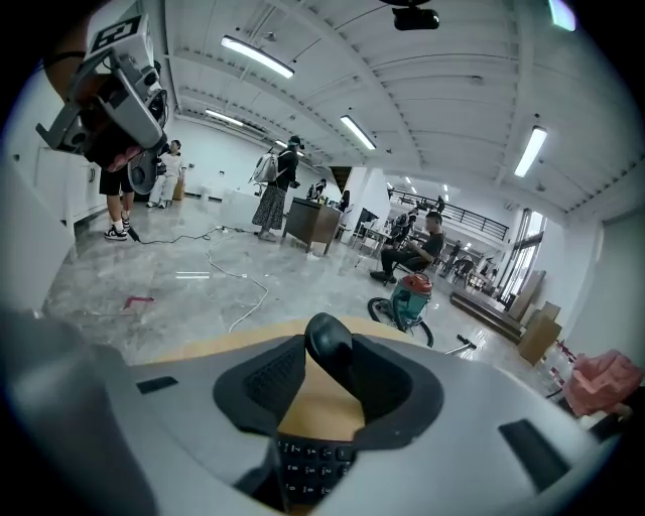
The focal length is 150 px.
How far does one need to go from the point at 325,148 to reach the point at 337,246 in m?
3.634

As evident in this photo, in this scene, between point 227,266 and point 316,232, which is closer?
point 227,266

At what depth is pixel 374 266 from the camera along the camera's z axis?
2.991 metres

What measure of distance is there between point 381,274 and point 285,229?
1.775 m

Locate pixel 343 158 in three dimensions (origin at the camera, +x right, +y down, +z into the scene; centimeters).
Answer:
(64.7, -367.8, 487.5)

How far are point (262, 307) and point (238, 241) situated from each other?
124.9 cm

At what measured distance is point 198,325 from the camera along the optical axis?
565 millimetres

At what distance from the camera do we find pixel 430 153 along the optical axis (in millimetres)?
2616

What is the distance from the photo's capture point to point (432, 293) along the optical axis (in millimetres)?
2561

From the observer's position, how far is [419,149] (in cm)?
268.0

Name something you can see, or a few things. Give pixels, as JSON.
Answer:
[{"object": "buttoned remote", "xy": [308, 467]}]

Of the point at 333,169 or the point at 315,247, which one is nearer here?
the point at 315,247

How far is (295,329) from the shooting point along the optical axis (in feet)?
0.691

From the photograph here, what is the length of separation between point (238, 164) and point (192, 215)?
3.747 m

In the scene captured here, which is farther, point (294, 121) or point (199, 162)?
point (199, 162)

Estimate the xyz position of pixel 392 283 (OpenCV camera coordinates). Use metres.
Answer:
(1.028, 0.354, 2.201)

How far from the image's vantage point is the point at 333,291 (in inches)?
55.04

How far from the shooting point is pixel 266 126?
3.518m
